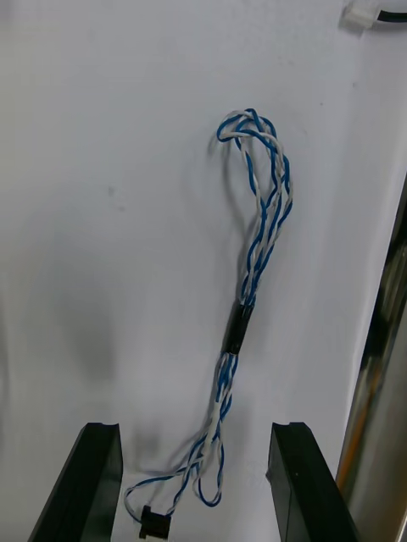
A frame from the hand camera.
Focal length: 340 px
1. Tell which is farther away: the spot at pixel [278, 310] or the spot at pixel [238, 85].
(A) the spot at pixel [278, 310]
(B) the spot at pixel [238, 85]
(A) the spot at pixel [278, 310]
2. From the camera, how far is the spot at pixel [154, 421]?
(A) 26 centimetres
(B) 13 centimetres
(B) 13 centimetres
3. Quick one: depth of the spot at pixel [304, 284]?
(A) 12 centimetres
(B) 6 centimetres
(A) 12 centimetres
4. Who is nearer to the camera, the spot at pixel [324, 263] or the spot at pixel [299, 24]?
(A) the spot at pixel [299, 24]
(B) the spot at pixel [324, 263]
(A) the spot at pixel [299, 24]
5. Estimate depth: the spot at pixel [361, 58].
(A) 10 centimetres
(B) 15 centimetres
(A) 10 centimetres
6. Find the real distance, not the image one, between the spot at pixel [361, 58] and the spot at pixel [299, 24].
(A) 1 centimetre
(B) 4 centimetres
(C) 6 centimetres
(D) 2 centimetres
(D) 2 centimetres
